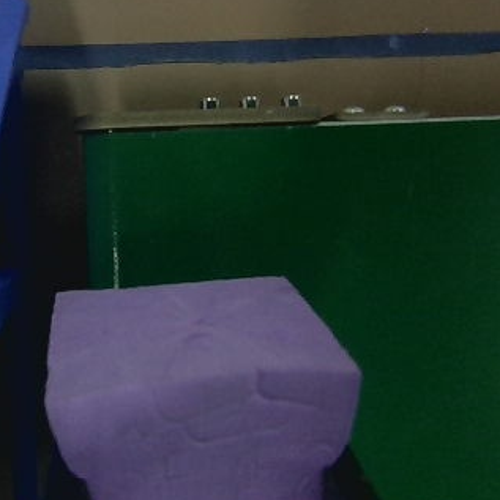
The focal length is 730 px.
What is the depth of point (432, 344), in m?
0.246
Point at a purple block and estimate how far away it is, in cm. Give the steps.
Location: (202, 399)
Edge pixels: (55, 436), (349, 436)
Apparent size = 349 - 55 = 294 px
Physical size ~ 5.7 cm
Depth = focal length * physical size / apparent size = 730 * 5.7 / 294 = 14.2 cm
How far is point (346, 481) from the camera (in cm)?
13.0
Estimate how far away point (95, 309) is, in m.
0.173
